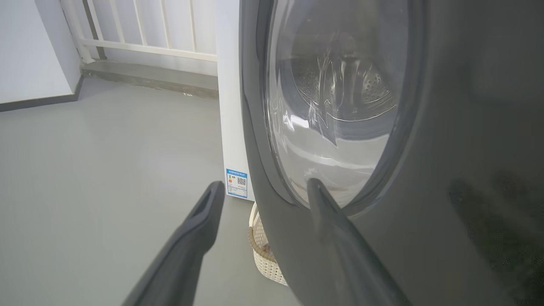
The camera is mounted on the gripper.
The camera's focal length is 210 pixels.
### Where along the depth axis is pixel (181, 83), counting from the camera? No need to be exact.
1.2 m.

### how much further back is pixel (110, 65) compared to pixel (244, 220)
No need to be exact.
0.7 m.

### Would you say pixel (212, 43) is behind pixel (118, 51), depth-wise, from the camera's view?
No.

### What's the depth of pixel (128, 63) in this frame? No need to be exact.
1.4 m.

### From the camera, how far is pixel (212, 290)? No need to be exact.
0.5 m.

### Measure pixel (212, 43) to pixel (244, 220), straight line. No need to be exact.
1.0 m.

### Please give distance of pixel (118, 51) from pixel (110, 65). No need to be exact.
0.1 m.

